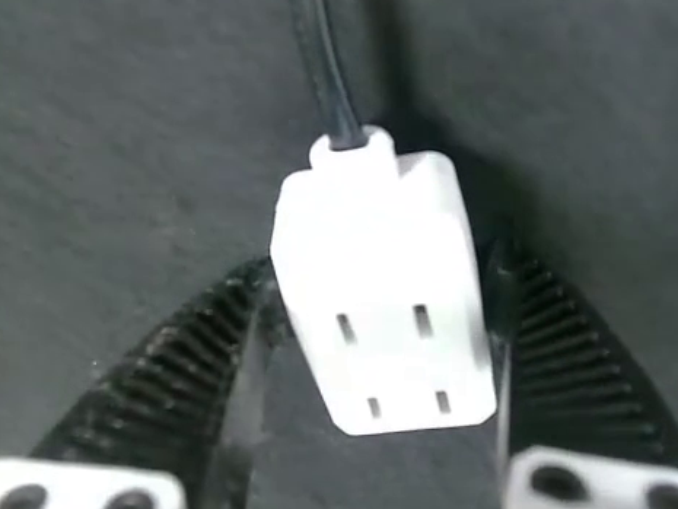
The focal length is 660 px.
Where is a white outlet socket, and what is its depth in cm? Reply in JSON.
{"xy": [385, 290], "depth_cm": 10.9}
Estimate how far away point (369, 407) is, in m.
0.13
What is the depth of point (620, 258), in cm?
13.4
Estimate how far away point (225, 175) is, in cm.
13.4
